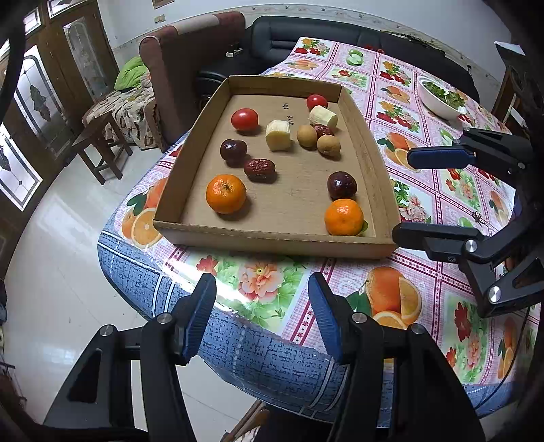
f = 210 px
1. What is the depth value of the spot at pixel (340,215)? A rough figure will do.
6 in
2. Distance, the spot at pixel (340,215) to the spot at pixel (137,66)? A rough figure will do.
103 in
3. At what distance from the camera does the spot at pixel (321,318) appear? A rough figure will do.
4 in
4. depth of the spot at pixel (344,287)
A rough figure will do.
6 in
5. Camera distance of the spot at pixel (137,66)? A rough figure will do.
59 in
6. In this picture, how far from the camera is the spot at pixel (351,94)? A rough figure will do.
13 in
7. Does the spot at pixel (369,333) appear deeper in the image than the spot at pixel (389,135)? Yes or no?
no
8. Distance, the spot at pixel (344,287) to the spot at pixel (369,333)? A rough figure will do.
4 in
